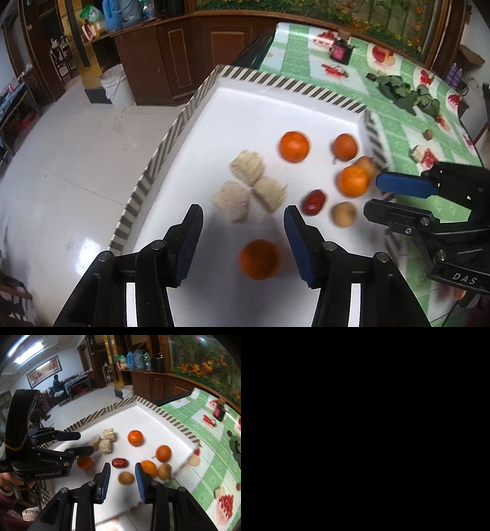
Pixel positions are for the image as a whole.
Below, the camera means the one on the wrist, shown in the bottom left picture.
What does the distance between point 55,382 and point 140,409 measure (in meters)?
4.137

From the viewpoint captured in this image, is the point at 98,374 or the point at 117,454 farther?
the point at 98,374

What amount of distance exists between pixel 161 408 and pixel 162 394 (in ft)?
3.857

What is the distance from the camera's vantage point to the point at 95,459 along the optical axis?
18.8 centimetres

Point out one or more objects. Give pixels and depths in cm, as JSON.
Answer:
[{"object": "tangerine", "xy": [84, 462], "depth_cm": 16.3}, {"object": "red date", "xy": [120, 463], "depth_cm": 16.1}]

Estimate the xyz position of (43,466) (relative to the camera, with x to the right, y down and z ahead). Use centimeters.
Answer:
(-8.8, 2.8, 7.5)

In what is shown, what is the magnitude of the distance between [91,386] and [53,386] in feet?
5.962

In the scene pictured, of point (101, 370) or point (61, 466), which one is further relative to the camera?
point (101, 370)

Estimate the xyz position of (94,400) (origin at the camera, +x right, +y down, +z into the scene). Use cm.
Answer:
(-76.2, -119.0, 236.9)

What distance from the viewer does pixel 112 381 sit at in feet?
11.657

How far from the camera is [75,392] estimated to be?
3.028 m

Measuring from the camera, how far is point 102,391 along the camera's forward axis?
280.0cm

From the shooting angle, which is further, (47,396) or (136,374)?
(47,396)

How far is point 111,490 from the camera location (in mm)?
145

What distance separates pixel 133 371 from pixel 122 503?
1.597m

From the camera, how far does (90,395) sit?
273.7 cm

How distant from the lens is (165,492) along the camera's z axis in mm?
61

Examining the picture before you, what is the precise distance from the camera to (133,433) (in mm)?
182
